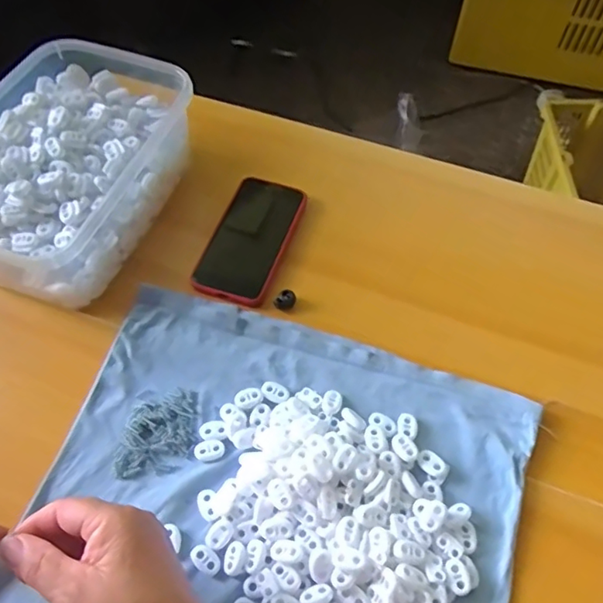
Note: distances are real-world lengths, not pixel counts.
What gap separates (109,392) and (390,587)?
25.7 cm

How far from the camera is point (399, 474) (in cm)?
39.9

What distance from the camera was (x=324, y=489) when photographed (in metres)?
0.381

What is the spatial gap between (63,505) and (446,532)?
254 millimetres

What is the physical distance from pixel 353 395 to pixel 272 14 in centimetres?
143.4

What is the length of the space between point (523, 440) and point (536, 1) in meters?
1.304

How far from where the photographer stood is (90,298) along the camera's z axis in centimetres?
48.5

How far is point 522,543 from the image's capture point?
0.388 meters

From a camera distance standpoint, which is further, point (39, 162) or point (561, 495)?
point (39, 162)

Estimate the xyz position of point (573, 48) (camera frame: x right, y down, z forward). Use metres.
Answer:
(0.651, -0.602, 1.422)

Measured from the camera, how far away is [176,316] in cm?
47.4

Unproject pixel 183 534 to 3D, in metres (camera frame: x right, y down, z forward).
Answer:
(-0.086, 0.168, 0.381)

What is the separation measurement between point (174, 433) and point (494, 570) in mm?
249

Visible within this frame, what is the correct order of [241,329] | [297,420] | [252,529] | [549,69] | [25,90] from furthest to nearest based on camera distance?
[549,69] → [25,90] → [241,329] → [297,420] → [252,529]

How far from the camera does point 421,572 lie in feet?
1.177

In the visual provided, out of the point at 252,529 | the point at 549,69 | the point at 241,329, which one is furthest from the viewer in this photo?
the point at 549,69

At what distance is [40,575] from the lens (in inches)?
10.81

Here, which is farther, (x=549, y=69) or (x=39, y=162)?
(x=549, y=69)

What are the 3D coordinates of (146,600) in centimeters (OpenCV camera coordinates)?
(-7.9, 15.2, 26.7)

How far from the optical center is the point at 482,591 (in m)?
0.366

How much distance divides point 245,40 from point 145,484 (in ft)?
4.845

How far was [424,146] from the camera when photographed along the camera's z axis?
1.429 meters

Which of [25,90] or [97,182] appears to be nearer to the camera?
[97,182]
